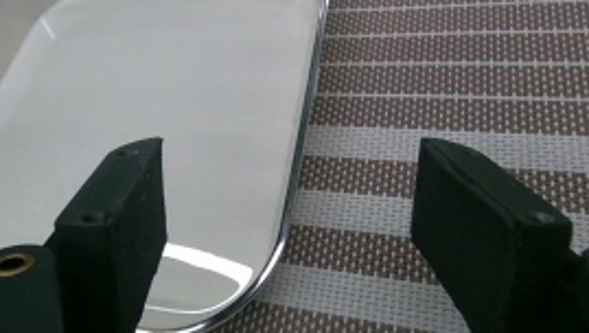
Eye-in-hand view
| which farther the surface at x=211, y=309 or the surface at x=79, y=143 | The surface at x=79, y=143. |
| camera-to-tray seen at x=117, y=101 distance | 175 mm. |
| camera-nearest of the surface at x=552, y=294 and the surface at x=395, y=77 | The surface at x=552, y=294. |
| closest to lens, the surface at x=189, y=145 or the surface at x=182, y=318 | The surface at x=182, y=318. |
| the surface at x=279, y=152 depth value | 149 mm. |
| straight-line distance the tray seen at x=117, y=101 to the surface at x=279, y=152 | 71 mm. |
